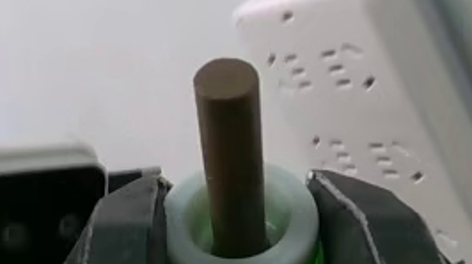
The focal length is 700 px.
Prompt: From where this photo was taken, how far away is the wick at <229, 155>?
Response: about 0.082 m

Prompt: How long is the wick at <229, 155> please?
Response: about 0.026 m

